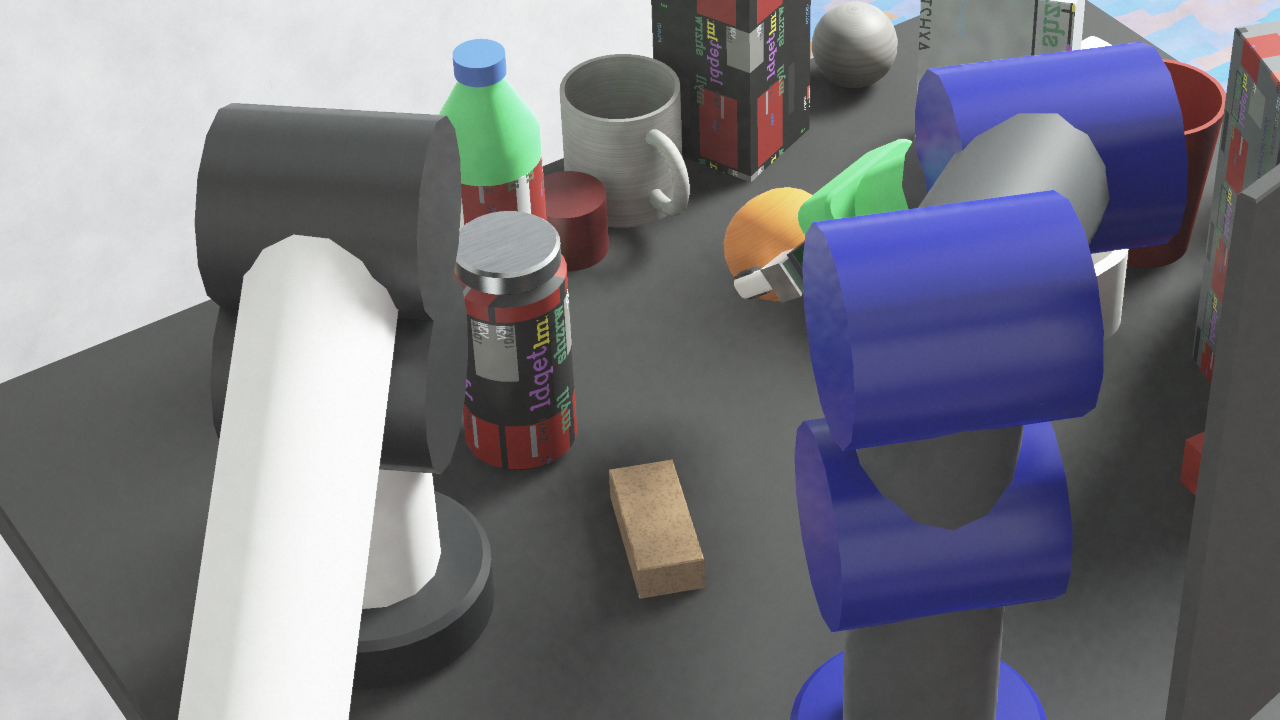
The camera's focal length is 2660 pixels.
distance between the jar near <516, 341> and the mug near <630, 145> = 0.24 metres
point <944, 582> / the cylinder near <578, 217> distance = 0.51 metres
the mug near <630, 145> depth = 1.62 metres
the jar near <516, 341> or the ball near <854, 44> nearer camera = the jar
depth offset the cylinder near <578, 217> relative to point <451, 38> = -0.42 metres
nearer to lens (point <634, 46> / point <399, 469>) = point <399, 469>
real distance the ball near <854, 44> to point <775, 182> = 0.11 metres
